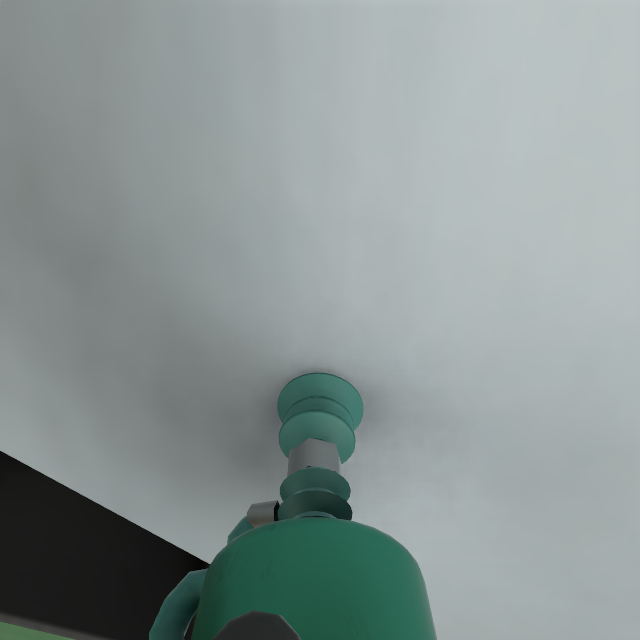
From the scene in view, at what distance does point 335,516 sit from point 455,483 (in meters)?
0.06

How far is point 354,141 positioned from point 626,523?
5.23 inches

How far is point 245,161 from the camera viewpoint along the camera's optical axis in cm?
9.3

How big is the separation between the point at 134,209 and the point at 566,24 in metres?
0.10

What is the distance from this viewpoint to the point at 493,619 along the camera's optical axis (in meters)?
0.15

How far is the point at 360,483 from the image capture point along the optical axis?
0.13m

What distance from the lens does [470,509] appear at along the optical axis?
12.7 centimetres

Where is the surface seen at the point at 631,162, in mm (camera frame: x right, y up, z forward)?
(63, 32, 82)

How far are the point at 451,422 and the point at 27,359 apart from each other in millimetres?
130

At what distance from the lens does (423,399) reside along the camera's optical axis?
0.369 ft

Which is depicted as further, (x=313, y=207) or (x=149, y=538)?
(x=149, y=538)

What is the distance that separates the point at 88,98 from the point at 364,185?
6.5 centimetres

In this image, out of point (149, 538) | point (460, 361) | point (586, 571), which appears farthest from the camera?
point (149, 538)

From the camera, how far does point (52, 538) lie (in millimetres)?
219

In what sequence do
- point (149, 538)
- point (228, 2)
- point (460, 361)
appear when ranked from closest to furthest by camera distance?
point (228, 2) → point (460, 361) → point (149, 538)

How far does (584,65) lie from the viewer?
0.08 meters

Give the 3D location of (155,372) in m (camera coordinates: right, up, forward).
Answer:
(-0.049, -0.016, 0.122)

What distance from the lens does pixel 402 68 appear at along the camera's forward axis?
0.08 metres

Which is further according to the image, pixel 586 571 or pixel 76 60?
pixel 586 571

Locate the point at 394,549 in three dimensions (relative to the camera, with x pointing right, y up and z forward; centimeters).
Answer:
(1.2, -3.7, 6.6)

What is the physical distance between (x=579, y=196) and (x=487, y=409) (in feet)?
0.19

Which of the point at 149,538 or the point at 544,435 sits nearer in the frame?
the point at 544,435

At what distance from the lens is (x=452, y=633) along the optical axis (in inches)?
6.07
